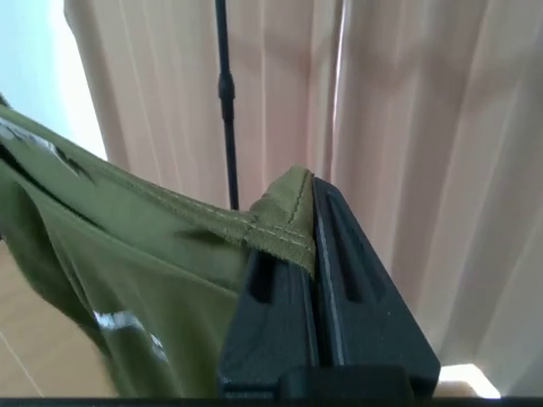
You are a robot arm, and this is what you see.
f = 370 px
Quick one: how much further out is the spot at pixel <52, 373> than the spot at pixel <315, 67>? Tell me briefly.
Close to 20.7 centimeters.
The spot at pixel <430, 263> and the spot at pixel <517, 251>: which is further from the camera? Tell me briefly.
The spot at pixel <430, 263> lies farther out.
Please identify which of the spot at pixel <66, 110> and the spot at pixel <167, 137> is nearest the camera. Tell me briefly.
The spot at pixel <167, 137> is the nearer one.
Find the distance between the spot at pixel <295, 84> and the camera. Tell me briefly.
It's roughly 88.3 centimeters from the lens.
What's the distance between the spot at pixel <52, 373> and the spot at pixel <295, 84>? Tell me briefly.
Looks like 105.9 centimeters.
